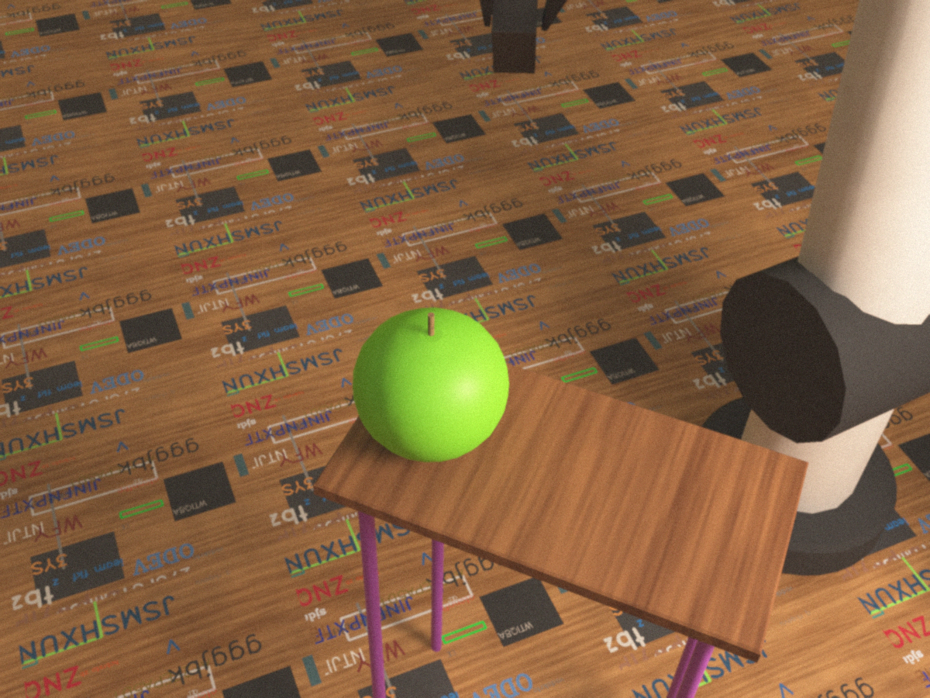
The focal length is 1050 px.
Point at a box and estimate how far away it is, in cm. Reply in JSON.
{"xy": [514, 36], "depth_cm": 84.8}
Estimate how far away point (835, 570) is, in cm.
69.8
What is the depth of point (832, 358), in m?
0.564
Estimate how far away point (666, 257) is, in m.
0.922
